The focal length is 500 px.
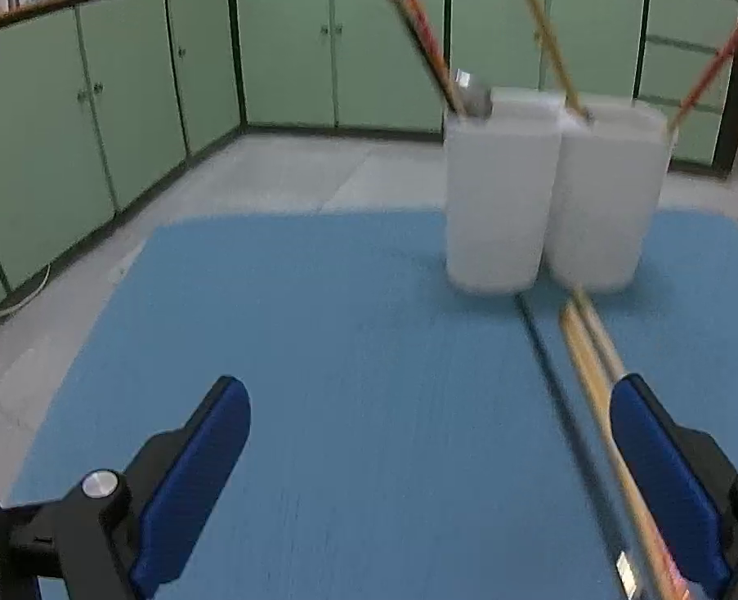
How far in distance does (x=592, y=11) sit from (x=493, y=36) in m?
0.385

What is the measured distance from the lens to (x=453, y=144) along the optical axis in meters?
0.286

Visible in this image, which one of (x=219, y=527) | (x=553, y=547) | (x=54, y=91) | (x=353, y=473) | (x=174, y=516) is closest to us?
(x=174, y=516)

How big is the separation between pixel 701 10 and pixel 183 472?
1979 millimetres

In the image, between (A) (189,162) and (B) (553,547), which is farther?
(A) (189,162)

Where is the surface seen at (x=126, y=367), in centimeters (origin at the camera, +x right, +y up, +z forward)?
(-15.9, -4.6, 30.0)

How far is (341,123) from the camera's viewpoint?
2.038 meters

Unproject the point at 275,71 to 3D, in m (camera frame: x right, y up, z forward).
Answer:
(-0.422, 0.963, 1.978)

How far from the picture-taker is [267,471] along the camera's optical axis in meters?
0.238

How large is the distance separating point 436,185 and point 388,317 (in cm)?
138.8

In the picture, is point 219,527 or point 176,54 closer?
point 219,527

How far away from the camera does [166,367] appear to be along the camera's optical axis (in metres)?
0.299

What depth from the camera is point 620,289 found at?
33.1 cm

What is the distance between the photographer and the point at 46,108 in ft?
3.714

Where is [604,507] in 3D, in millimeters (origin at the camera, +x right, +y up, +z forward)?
(106, -100, 203)

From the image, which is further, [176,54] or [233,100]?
[233,100]

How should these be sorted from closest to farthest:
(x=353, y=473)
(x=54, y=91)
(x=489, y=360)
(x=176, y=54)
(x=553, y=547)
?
(x=553, y=547)
(x=353, y=473)
(x=489, y=360)
(x=54, y=91)
(x=176, y=54)

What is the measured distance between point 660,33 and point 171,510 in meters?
1.948

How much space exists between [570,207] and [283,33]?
76.11 inches

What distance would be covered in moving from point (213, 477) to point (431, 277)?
28.0cm

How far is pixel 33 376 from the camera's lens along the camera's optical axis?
993 mm

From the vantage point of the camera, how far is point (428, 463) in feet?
0.776

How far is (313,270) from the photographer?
37.5 centimetres
